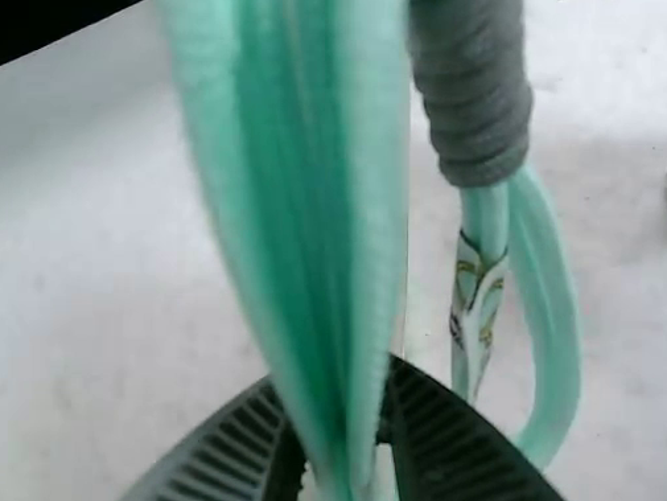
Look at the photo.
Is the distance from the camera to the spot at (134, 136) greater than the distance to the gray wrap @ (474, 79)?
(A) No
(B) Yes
B
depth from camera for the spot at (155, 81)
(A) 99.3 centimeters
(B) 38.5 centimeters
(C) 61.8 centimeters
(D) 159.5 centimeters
B
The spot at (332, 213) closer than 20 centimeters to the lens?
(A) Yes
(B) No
A
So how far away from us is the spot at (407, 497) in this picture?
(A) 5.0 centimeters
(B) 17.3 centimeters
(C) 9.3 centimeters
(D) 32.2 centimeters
C
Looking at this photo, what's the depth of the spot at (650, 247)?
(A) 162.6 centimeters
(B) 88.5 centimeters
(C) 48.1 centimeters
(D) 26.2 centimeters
D
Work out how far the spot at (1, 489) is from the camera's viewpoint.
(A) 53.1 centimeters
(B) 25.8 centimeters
B
